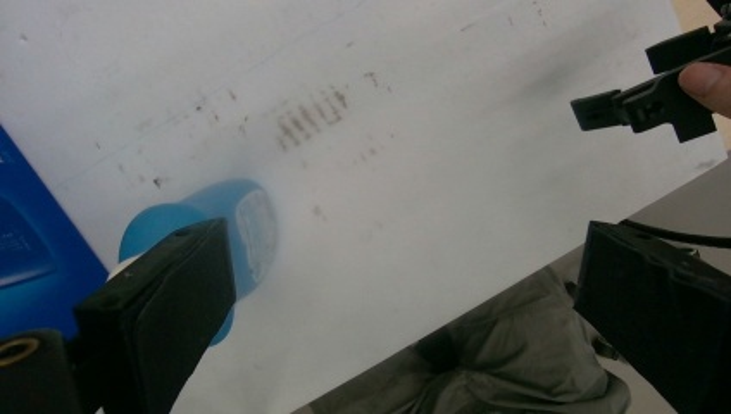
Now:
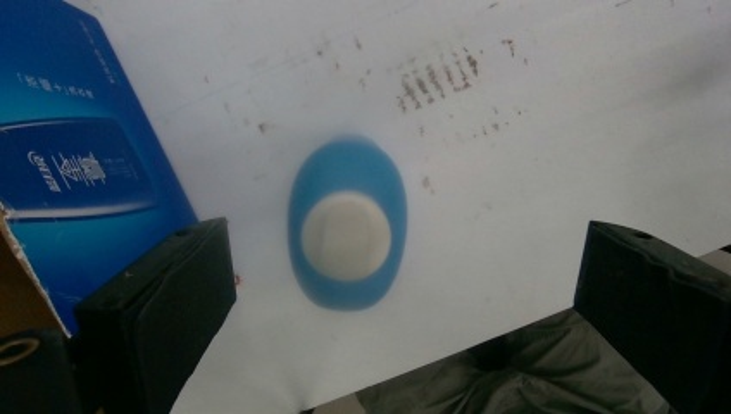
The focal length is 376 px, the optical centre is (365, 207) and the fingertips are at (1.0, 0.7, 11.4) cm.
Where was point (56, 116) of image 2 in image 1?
out of view
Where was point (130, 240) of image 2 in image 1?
[17, 309]
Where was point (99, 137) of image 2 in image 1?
out of view
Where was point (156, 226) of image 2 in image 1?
[53, 291]
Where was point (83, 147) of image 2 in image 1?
out of view
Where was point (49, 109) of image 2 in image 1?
out of view
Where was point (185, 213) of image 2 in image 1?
[92, 271]
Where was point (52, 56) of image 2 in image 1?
out of view
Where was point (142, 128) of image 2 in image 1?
[39, 199]
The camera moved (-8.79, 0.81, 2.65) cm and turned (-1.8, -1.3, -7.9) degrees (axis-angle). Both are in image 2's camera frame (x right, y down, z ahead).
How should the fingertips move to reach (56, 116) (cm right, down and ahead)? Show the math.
In image 1: out of view, so can't triangulate
Depth by eye ≈ 20.8 cm
Right of the camera ≈ -17.4 cm
Down from the camera ≈ -5.1 cm
Offset = (right, down, depth) − fingertips = (-17.4, -5.1, 20.8) − (1.0, 0.7, 11.4) = (-18.4, -5.8, 9.4) cm
Would the fingertips close on that exact spot? no
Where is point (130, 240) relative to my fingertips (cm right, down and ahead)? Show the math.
In image 1: (17, 309)
Lens distortion: small
With the camera's turn undone = (17, 309) rotated by (1.8, 1.3, 7.9) degrees = (25, 248)
Disparity in x = 25 − 130 = -105 px
Pixels from centre = 25 − 365 = -340 px
Depth = (focal length × move right − pixels from centre × move ahead) / disparity = (376 × (-8.79) − (-340) × 2.65) / (-105) = (-3305.04 − (-901)) / (-105) = -2404.04 / (-105) = 22.9 cm
Right of the camera ≈ -14.5 cm
Down from the camera ≈ 2.1 cm
Offset = (right, down, depth) − fingertips = (-14.5, 2.1, 22.9) − (1.0, 0.7, 11.4) = (-15.5, 1.4, 11.5) cm
Would the fingertips close on that exact spot? no
